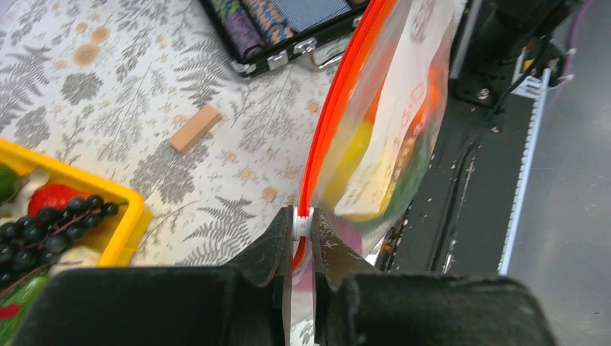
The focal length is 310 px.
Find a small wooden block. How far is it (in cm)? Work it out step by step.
Position in the image: (207, 117)
Edges: (175, 148), (215, 109)
Span in pixels = sqrt((215 - 175)^2 + (148 - 109)^2) = 56 px
True span ≈ 7.5 cm
Distance = focal length * true span / span in pixels = 310 * 7.5 / 56 = 41.5 cm
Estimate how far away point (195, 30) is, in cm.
48.9
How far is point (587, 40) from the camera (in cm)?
45.5
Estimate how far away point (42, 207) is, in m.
0.321
